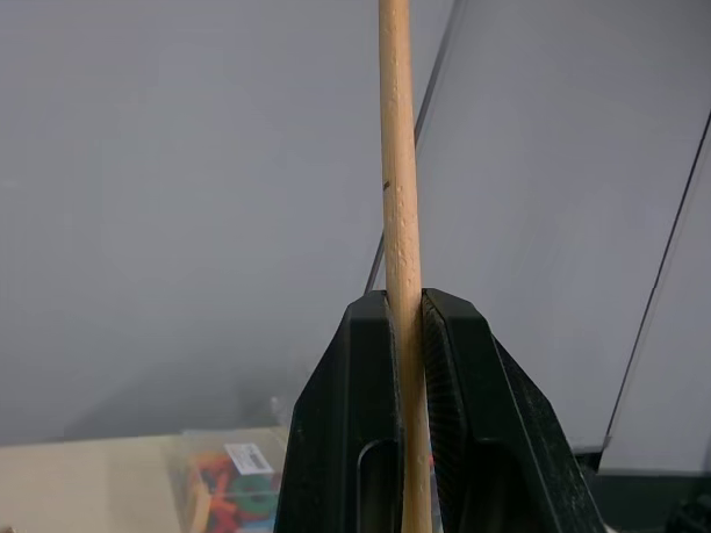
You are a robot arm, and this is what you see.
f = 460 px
<question>Is the wooden chopstick near (397, 258) more than 6 centimeters from where the picture was taken? (Use unknown if it's out of view.)</question>
<answer>Yes</answer>
